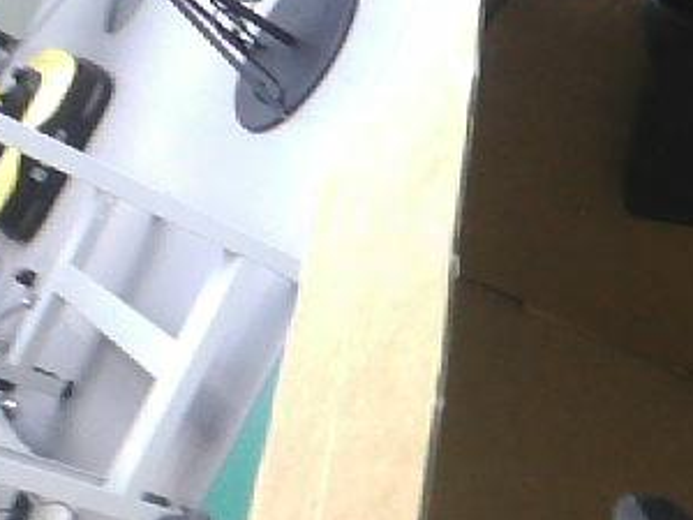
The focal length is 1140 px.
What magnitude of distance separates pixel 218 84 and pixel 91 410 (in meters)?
0.994

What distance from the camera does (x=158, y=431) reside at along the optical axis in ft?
7.759

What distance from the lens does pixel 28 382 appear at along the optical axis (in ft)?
11.171

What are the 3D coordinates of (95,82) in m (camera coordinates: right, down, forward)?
(-0.922, -0.657, 4.300)

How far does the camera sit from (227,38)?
302.1 cm

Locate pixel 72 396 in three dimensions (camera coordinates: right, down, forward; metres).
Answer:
(-0.780, 0.391, 3.306)

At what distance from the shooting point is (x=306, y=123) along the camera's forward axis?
2764 mm

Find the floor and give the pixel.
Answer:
(386, 45)

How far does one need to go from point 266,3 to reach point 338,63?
531 mm

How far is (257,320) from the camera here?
2.480 metres

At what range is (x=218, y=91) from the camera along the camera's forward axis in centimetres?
331.7

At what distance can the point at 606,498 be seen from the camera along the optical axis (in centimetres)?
27.1

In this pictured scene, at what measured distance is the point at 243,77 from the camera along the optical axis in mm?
3017
